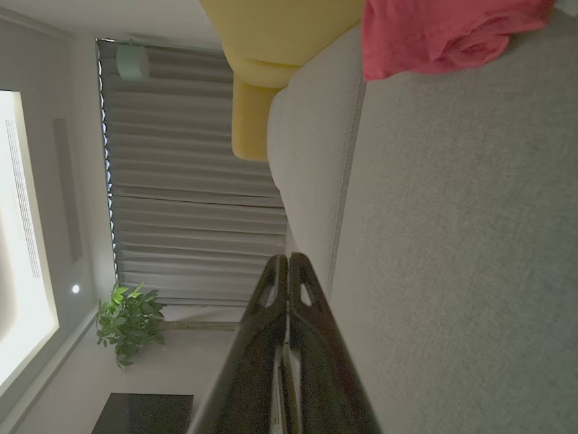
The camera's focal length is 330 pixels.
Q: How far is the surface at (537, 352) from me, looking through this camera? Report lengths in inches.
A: approx. 5.1 inches
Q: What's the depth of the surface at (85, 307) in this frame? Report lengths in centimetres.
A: approx. 377.3 centimetres
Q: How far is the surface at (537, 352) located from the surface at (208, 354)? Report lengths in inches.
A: approx. 142.5 inches
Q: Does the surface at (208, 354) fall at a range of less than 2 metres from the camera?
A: no
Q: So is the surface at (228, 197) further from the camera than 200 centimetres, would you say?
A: yes
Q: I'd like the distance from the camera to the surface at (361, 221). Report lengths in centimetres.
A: approx. 32.9 centimetres
